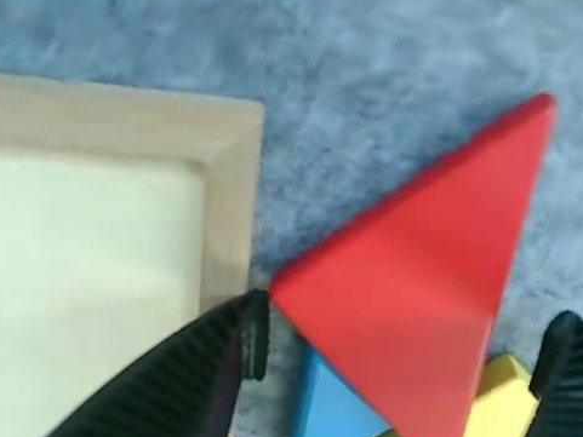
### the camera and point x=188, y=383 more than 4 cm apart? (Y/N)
Y

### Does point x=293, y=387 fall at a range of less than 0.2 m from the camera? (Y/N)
Y

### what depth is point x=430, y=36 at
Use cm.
It's 9.6 cm away.

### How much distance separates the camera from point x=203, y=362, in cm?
9.8 cm or so.

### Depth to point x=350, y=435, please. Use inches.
5.5 in, roughly.

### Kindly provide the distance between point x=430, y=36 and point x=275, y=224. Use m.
They're about 0.048 m apart.

